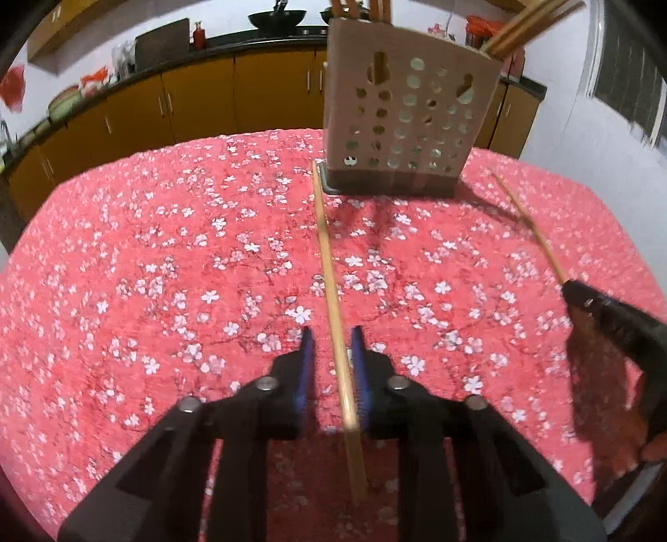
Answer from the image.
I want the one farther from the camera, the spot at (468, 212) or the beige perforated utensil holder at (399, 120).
spot at (468, 212)
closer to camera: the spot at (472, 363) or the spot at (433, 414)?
spot at (433, 414)
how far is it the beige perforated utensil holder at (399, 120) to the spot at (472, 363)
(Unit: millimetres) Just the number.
169
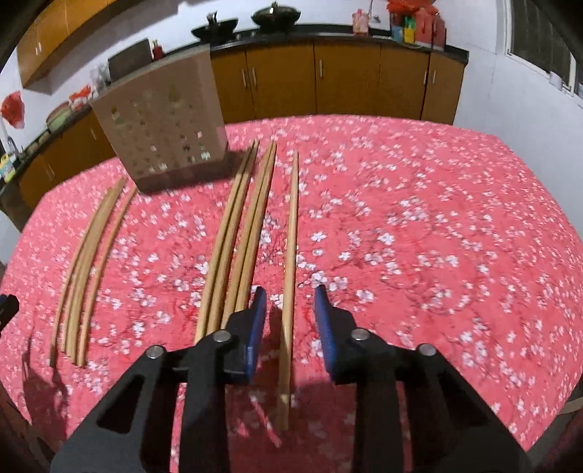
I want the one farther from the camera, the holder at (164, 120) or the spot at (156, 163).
spot at (156, 163)
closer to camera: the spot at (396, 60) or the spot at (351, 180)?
spot at (351, 180)
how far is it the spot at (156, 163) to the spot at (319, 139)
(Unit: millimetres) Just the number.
205
